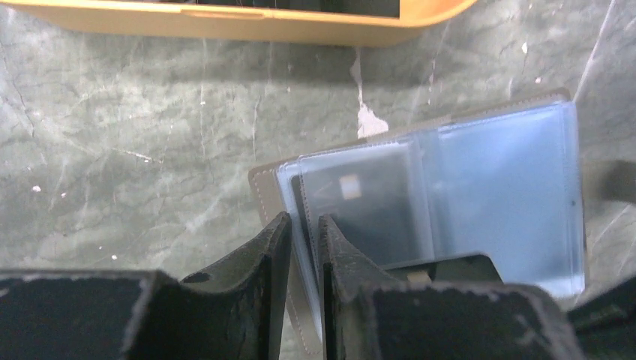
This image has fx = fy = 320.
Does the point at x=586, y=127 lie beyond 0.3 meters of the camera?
no
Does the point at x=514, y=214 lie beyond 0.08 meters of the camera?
yes
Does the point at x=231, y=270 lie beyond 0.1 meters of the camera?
no
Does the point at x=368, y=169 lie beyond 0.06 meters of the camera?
yes
